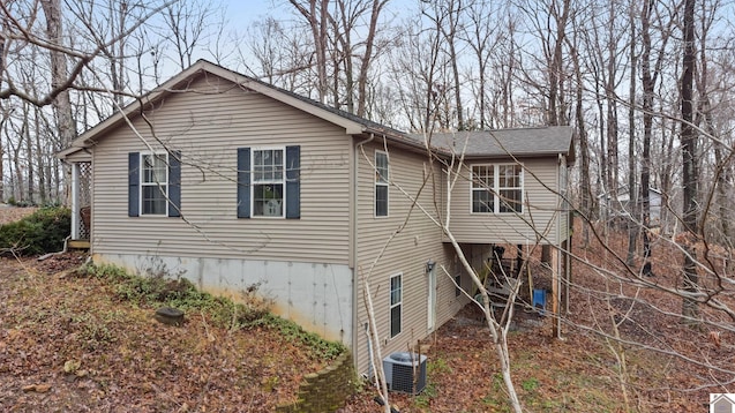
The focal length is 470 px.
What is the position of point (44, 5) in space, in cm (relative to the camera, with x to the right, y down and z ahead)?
(-348, -217, 505)

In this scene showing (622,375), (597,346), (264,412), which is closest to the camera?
(622,375)

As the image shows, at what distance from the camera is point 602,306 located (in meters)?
15.3

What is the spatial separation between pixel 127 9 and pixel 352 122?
4.54 metres

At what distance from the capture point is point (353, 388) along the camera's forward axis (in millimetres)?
8336

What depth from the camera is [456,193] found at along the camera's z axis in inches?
511

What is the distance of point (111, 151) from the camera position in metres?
10.8

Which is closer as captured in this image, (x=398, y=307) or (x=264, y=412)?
(x=264, y=412)

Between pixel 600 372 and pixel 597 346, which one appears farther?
pixel 597 346

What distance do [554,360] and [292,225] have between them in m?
6.67

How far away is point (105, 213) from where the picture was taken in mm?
10907

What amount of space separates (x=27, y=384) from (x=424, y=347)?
24.4 ft

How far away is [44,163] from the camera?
27.5 metres

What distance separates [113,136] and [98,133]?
0.31 m

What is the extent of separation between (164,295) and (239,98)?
4.31 metres

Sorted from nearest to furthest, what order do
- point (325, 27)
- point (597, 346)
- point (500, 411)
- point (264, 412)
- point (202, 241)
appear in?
point (264, 412) → point (500, 411) → point (202, 241) → point (597, 346) → point (325, 27)

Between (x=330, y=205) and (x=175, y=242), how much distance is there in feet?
12.3

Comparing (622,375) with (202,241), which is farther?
(202,241)

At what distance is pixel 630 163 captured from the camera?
2022 cm

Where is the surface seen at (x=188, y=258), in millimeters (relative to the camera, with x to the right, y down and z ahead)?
(-3823, 1121, 10027)

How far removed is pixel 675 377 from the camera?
9.80m

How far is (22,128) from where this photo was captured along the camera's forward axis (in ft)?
79.1

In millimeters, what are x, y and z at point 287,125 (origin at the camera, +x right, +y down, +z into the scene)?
(-1560, -1595, 9193)
